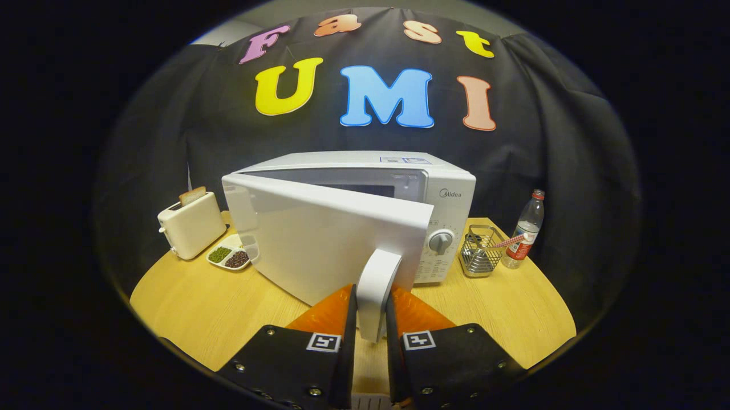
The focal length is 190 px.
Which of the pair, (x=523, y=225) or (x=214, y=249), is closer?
(x=523, y=225)

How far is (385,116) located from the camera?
589mm

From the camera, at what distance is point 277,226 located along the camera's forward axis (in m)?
0.186

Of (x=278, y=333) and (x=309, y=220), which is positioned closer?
(x=278, y=333)

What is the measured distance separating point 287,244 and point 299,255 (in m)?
0.021

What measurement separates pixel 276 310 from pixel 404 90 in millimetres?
824

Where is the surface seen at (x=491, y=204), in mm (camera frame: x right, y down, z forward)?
(496, -36, 651)

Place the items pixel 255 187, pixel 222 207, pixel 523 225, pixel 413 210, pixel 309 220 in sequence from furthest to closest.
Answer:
pixel 222 207 > pixel 523 225 > pixel 255 187 > pixel 309 220 > pixel 413 210

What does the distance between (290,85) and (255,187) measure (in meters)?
0.692

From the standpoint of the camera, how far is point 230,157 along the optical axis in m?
0.628

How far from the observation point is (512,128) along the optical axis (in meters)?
0.518

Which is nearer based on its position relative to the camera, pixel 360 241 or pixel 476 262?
pixel 360 241

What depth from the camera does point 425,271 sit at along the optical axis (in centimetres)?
30.6

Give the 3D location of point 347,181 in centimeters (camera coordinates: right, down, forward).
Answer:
(-2.9, -4.5, 23.8)

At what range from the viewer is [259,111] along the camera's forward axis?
569 mm

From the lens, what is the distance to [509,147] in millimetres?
549

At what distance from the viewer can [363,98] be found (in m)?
0.563

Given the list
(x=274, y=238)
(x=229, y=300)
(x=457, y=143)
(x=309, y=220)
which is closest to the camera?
(x=309, y=220)

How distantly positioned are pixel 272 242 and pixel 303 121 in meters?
0.604

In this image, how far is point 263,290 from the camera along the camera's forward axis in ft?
0.995

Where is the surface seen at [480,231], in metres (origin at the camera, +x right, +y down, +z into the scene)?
(0.284, 0.056, 0.421)

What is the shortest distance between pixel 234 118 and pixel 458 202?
3.021ft

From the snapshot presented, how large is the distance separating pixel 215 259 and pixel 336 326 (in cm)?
49.7
